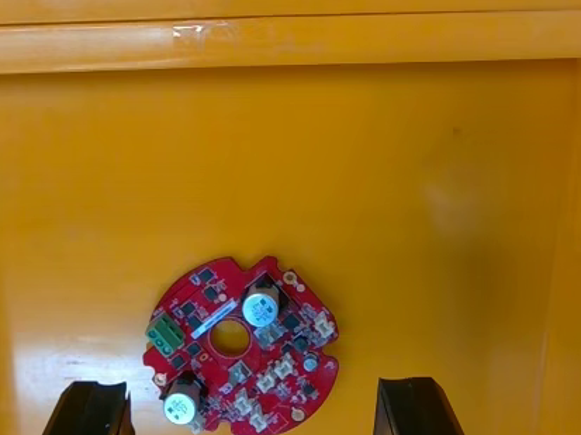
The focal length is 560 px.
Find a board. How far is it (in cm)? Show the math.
Pixel: (241, 345)
Edges: (176, 283), (310, 417)
Size in pixels = √((310 - 176)² + (417 - 283)²) = 190 px
Physical size ≈ 9.1 cm
Depth = focal length · physical size / size in pixels = 560 · 9.1 / 190 = 26.8 cm
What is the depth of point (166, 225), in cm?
25.7
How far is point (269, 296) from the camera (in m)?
0.240
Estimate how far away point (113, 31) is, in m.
0.173
